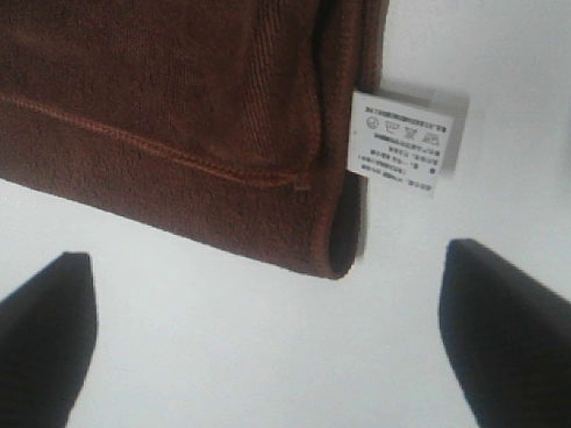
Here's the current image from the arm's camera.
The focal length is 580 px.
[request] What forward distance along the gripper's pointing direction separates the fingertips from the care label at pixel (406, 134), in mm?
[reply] Approximately 57 mm.
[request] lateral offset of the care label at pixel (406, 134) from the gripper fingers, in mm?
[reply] Looks like 43 mm right.
